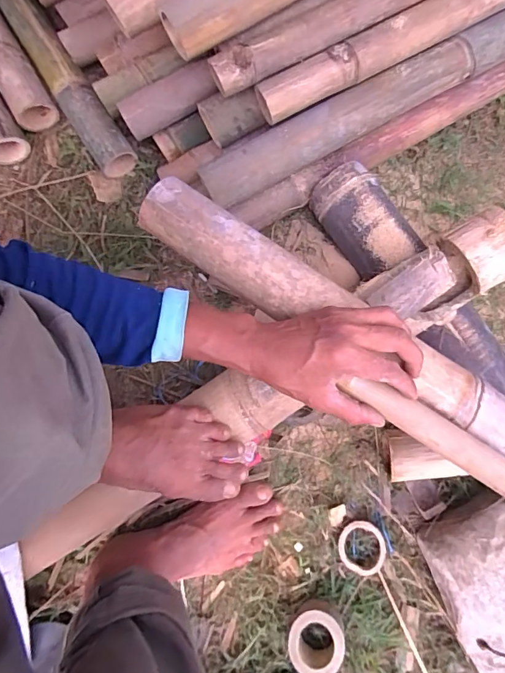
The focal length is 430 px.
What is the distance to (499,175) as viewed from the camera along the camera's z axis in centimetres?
64.4

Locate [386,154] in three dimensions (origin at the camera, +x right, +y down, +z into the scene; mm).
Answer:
(216, -292, 627)

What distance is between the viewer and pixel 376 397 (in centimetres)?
40.2

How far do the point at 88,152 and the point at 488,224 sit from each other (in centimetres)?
62.1

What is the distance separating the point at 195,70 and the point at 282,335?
46.9 cm

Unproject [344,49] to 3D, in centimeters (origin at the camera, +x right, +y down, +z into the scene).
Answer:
(12.5, -38.7, 52.4)

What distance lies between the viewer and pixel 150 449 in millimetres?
491

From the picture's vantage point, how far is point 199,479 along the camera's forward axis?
1.636 feet

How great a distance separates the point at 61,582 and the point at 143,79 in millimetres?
709

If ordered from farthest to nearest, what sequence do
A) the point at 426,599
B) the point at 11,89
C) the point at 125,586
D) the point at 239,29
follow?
the point at 11,89 → the point at 426,599 → the point at 239,29 → the point at 125,586

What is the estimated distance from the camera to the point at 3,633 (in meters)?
0.363

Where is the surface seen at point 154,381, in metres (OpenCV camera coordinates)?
(-0.137, 0.060, 0.662)

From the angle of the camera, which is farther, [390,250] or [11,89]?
[11,89]

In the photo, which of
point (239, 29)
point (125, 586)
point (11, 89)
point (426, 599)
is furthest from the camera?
point (11, 89)

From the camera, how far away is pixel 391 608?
573 mm

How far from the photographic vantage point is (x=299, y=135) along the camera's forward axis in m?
0.567

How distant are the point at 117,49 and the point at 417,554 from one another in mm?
868

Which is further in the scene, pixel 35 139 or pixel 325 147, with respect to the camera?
pixel 35 139

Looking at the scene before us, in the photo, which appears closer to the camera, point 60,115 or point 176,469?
point 176,469

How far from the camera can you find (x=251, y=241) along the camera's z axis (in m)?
0.451

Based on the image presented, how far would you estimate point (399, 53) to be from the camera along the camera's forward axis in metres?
0.536

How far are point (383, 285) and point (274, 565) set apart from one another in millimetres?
403

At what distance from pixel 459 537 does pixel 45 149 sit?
84.1 centimetres
